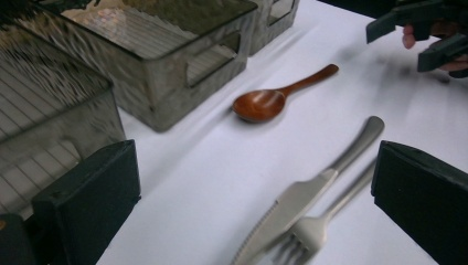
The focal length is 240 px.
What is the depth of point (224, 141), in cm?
22.6
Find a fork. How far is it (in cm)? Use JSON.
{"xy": [305, 240], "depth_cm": 17.0}
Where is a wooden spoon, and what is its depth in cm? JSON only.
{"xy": [258, 105], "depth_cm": 23.8}
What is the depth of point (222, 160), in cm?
21.2
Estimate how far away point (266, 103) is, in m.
0.243
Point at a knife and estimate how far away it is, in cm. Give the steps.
Pixel: (299, 195)
Edges: (297, 182), (316, 200)
Size in pixels = √((316 - 297)² + (200 - 182)²) = 26 px
True size ≈ 2.0 cm
Distance = focal length × true size / size in pixels = 240 × 2.0 / 26 = 18.5 cm
